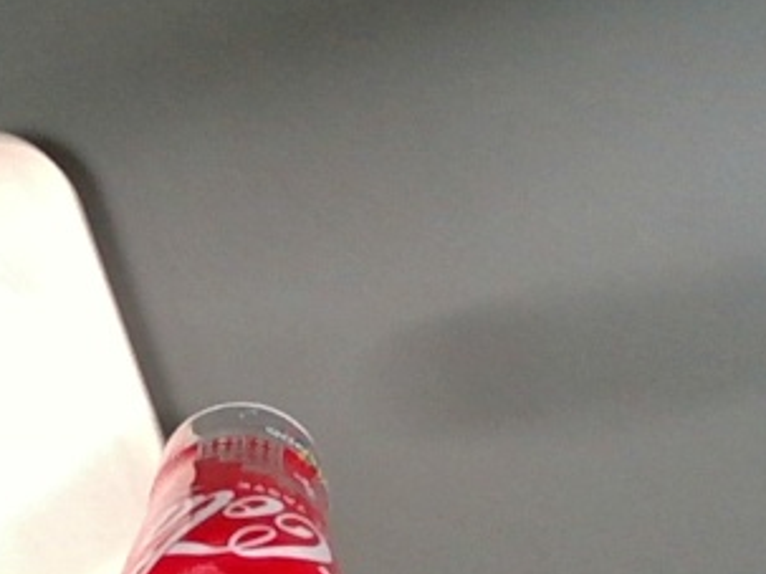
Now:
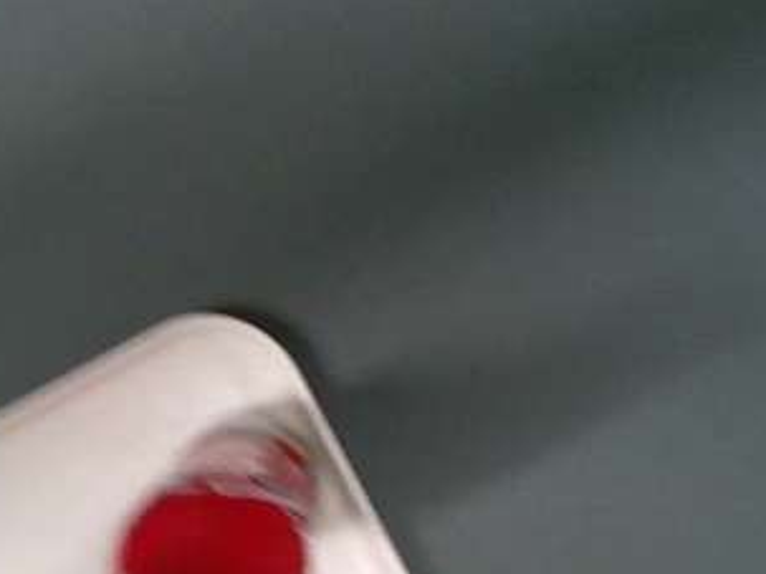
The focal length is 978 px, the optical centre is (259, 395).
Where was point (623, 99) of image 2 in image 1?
[379, 21]
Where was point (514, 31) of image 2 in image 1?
out of view
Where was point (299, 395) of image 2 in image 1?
[74, 216]
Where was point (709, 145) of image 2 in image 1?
[441, 75]
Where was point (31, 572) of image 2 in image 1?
out of view
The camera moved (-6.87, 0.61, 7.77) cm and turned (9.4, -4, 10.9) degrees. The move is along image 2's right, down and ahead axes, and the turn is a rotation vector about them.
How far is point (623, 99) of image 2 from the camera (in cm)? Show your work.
Match in image 1: (379, 21)
Lens distortion: small
Without the rotation = (379, 21) rotated by (-9.4, 4, -10.9) degrees = (386, 171)
Shift in x = 386 - 623 = -237 px
Pixels from centre = 386 - 259 = 127 px
Depth = (focal length * move right - pixels from centre * move ahead) / shift = (978 * (-6.87) - 127 * 7.77) / (-237) = (-6718.86 - 986.79) / (-237) = -7705.65 / (-237) = 32.5 cm
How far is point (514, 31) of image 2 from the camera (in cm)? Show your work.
Match in image 1: out of view, so can't triangulate
Estimated depth ≈ 32.2 cm
